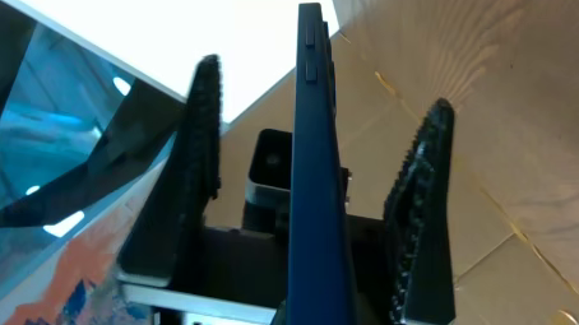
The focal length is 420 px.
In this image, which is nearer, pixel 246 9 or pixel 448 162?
pixel 448 162

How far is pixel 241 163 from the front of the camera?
3.219ft

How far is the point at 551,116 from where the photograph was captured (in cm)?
41.3

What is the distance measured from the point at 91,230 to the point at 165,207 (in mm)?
1058

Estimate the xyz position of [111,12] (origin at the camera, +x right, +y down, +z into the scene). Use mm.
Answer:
(-232, -197, 560)

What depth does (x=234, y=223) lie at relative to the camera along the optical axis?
0.97 m

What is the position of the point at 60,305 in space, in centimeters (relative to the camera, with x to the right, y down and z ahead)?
(-57.1, 35.8, 105.0)

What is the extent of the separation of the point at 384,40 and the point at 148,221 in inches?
26.56

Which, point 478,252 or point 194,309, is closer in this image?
point 194,309

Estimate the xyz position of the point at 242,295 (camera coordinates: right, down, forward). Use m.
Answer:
(-0.016, 0.047, 0.147)

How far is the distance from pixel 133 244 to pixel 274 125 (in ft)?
2.79

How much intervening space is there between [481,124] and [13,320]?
1203mm

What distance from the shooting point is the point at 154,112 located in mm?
1071

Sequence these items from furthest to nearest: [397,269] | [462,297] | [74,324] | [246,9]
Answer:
[74,324] → [462,297] → [246,9] → [397,269]

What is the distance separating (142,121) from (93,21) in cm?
54.0

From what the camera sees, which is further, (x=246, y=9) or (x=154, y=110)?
(x=154, y=110)

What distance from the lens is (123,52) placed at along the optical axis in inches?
24.98

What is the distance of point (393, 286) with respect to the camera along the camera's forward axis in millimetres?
166

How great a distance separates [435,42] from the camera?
21.34 inches

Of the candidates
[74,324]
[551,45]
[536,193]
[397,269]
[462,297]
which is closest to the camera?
[397,269]

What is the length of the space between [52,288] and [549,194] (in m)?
1.13

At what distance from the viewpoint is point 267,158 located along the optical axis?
0.768 ft

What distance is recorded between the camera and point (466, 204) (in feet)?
2.86
